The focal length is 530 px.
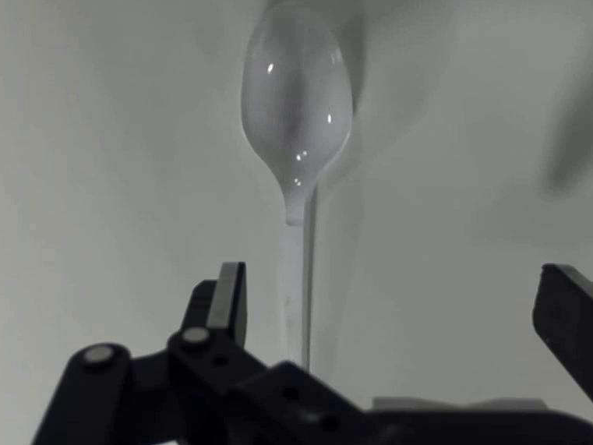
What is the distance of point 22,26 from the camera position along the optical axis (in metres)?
0.179

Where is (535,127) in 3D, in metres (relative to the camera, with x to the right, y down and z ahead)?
(0.078, -0.031, 0.175)

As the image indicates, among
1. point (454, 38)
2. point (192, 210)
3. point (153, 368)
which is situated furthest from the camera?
point (192, 210)

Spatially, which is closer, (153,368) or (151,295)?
(153,368)

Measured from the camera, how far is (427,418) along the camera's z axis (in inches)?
3.45

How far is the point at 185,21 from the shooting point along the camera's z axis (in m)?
0.175

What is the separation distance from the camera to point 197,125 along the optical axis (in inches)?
7.23

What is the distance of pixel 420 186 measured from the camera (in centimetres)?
18.3

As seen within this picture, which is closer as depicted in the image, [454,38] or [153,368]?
[153,368]

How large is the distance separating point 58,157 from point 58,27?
44 millimetres

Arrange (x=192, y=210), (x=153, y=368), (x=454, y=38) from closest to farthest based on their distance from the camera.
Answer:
(x=153, y=368) < (x=454, y=38) < (x=192, y=210)

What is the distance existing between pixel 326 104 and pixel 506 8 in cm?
6.2

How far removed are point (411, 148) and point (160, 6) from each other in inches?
3.77

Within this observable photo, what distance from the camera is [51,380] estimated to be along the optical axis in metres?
0.215

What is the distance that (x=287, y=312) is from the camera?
0.199 metres

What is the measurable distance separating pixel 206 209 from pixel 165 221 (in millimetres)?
16

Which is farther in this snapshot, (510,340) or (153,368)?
(510,340)

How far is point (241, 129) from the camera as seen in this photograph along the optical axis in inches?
7.20

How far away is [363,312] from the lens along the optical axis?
0.646 ft

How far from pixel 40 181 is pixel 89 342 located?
0.066 m

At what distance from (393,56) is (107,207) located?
0.114 meters

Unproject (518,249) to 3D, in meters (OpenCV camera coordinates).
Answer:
(0.077, 0.009, 0.186)

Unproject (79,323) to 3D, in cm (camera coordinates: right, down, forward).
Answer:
(-8.5, 4.0, 20.8)
